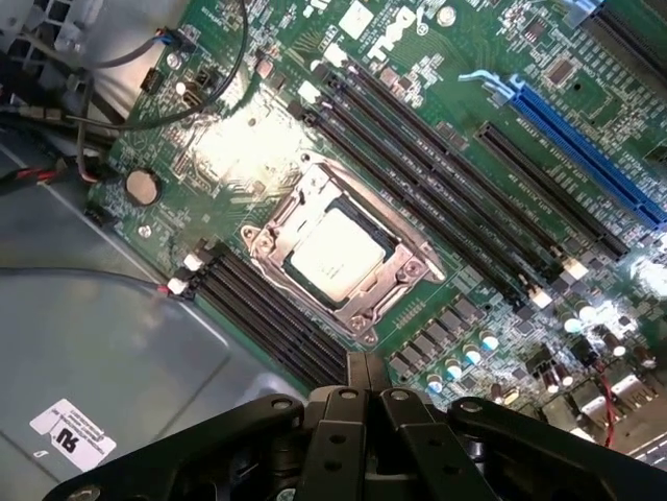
Query: Depth of the small flat square cpu @ (337, 255) from the viewer? No need to be exact. Don't use digits.
Result: Two hundred twenty-three millimetres
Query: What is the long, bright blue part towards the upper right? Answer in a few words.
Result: An expansion card slot
Query: How far away does the surface at (316, 169) sit from the point where this was shot? No need to be exact. Don't use digits.
Result: Two hundred fourteen millimetres
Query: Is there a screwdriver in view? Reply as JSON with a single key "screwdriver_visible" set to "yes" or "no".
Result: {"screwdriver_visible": "no"}
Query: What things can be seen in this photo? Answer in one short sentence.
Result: A green motherboard with a CPU in its socket, memory slots, expansion slots, a coin battery, cables, a white label and a black gripper.
Query: Do you think the surface at (110, 171) or the surface at (354, 61) is closer to the camera?
Result: The surface at (354, 61)
Query: How far is the green motherboard @ (490, 199) from where the picture was taken? No need to be exact. Don't use digits.
Result: Two hundred two millimetres
